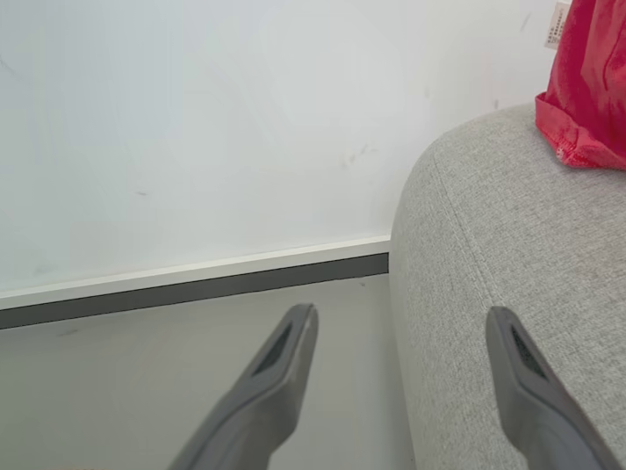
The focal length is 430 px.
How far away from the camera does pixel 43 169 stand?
0.631 metres

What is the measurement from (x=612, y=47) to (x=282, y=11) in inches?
16.09

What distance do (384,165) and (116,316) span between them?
0.495 m

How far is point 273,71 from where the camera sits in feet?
1.797

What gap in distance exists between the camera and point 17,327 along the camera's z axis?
0.780m

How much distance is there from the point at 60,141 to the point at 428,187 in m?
0.507

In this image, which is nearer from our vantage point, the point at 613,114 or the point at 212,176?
the point at 613,114

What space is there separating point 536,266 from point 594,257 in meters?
0.025

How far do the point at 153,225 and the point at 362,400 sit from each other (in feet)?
1.272

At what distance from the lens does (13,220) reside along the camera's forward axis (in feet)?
2.221

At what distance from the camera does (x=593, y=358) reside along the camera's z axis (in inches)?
5.17

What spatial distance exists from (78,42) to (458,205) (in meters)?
0.485

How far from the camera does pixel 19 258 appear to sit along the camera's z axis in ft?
2.338

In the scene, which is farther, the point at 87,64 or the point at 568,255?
the point at 87,64

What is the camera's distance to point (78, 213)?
2.187 ft

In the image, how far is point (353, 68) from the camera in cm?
54.0

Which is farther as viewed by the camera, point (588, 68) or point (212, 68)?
point (212, 68)

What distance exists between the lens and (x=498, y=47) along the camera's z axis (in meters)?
0.512

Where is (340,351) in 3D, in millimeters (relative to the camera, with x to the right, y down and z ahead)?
(35, 164, 595)

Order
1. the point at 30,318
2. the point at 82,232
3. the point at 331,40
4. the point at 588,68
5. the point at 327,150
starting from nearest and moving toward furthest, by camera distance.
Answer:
1. the point at 588,68
2. the point at 331,40
3. the point at 327,150
4. the point at 82,232
5. the point at 30,318

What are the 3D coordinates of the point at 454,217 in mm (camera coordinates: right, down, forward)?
(80, -11, 242)

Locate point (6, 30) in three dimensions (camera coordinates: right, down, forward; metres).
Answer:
(-0.322, -0.215, 0.540)

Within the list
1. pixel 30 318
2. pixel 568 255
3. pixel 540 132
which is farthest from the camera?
pixel 30 318
